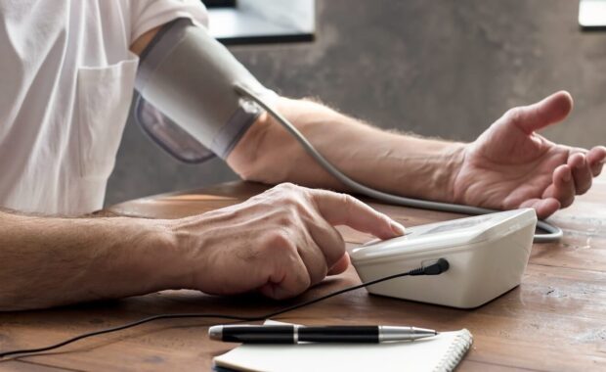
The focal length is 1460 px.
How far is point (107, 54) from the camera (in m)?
1.431
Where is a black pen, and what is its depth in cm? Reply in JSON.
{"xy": [314, 333], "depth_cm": 90.1}
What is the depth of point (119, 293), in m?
0.994
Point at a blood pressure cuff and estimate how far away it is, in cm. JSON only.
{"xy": [194, 93], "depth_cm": 141.8}
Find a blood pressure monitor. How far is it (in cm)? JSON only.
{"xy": [464, 252], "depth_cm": 96.7}
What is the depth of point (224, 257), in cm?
98.9
